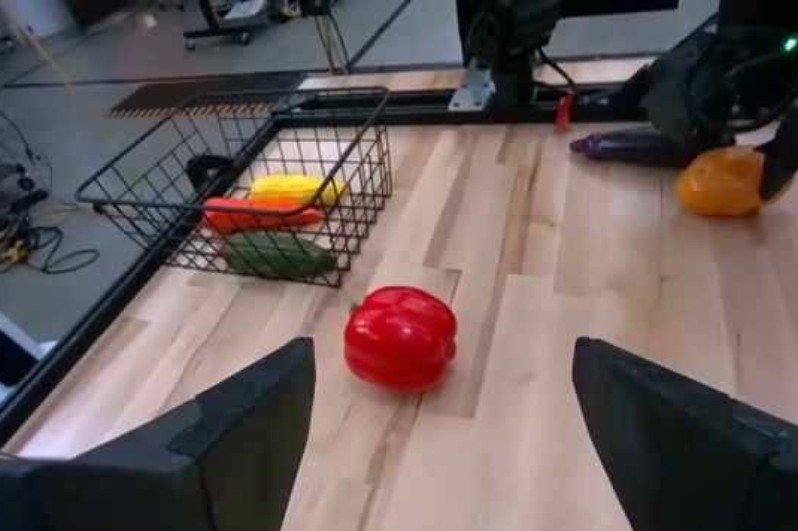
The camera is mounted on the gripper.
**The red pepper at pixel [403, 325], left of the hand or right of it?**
Left.

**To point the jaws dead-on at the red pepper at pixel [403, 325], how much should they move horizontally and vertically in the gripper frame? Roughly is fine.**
Left by 10 mm, then down by 102 mm.

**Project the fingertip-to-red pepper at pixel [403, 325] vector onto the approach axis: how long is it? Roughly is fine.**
224 mm.

